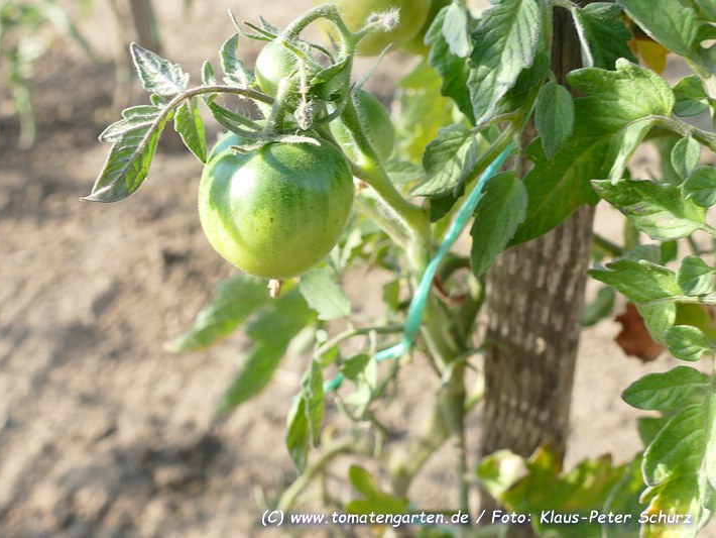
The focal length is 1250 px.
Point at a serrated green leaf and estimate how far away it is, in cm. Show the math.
Location: (267, 347)
Edge pixels: (222, 413), (301, 294)
Apparent size = √((301 − 222)² + (413 − 294)²) = 143 px
Actual size ≈ 6.8 cm
Depth = focal length × actual size ÷ apparent size = 1250 × 6.8 ÷ 143 = 59.4 cm
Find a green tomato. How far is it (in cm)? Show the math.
Location: (274, 205)
Edge pixels: (202, 217), (353, 193)
Apparent size = √((353 − 202)² + (217 − 193)²) = 153 px
Actual size ≈ 4.6 cm
Depth = focal length × actual size ÷ apparent size = 1250 × 4.6 ÷ 153 = 37.6 cm
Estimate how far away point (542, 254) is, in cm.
49.8
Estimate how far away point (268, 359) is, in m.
0.600
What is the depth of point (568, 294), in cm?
50.8
